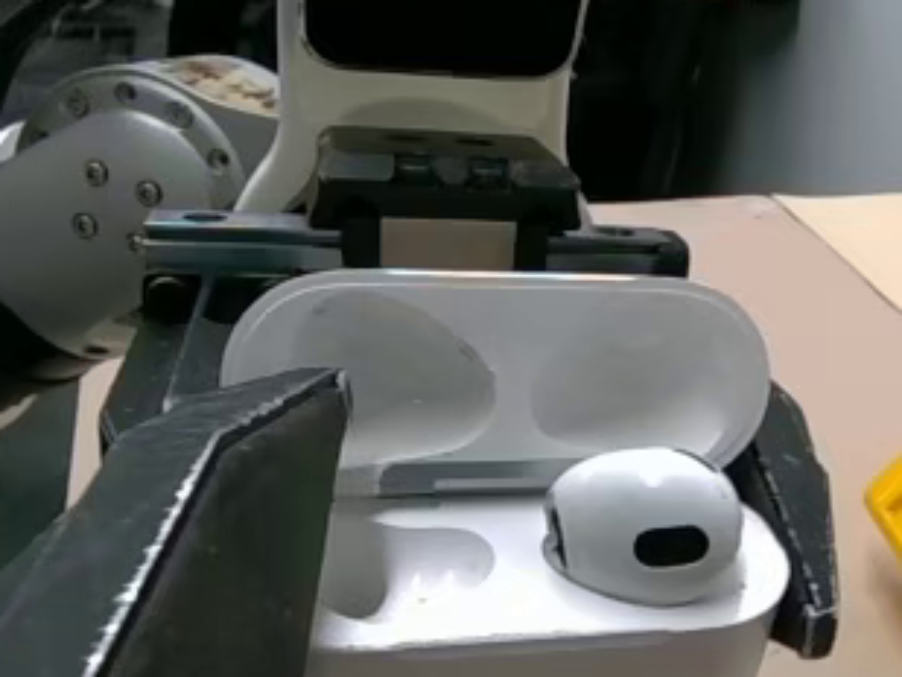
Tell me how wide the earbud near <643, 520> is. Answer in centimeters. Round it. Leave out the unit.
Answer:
2
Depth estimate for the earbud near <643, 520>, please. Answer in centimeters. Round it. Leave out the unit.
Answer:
11
